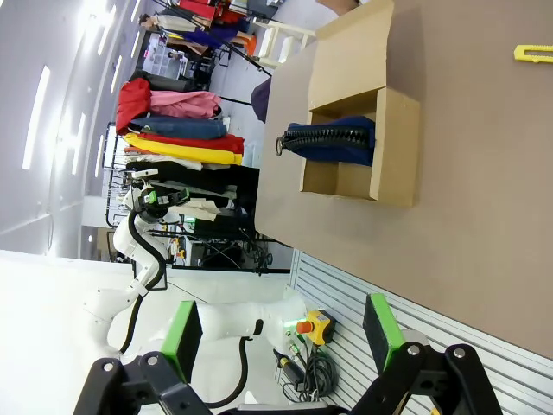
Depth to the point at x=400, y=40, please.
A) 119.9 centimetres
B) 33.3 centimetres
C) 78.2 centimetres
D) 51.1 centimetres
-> D) 51.1 centimetres
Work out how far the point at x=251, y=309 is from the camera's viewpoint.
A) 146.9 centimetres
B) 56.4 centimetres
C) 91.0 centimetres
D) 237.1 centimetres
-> C) 91.0 centimetres
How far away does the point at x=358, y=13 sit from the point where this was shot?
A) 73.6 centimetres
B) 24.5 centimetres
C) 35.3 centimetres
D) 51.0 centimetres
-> D) 51.0 centimetres
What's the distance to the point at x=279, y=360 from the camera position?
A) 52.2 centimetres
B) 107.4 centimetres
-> B) 107.4 centimetres
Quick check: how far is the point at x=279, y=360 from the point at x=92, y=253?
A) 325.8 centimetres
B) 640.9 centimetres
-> B) 640.9 centimetres
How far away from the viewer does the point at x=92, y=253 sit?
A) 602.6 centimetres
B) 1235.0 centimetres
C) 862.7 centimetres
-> A) 602.6 centimetres
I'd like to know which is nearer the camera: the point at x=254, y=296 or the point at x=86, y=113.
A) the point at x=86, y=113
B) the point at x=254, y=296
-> B) the point at x=254, y=296
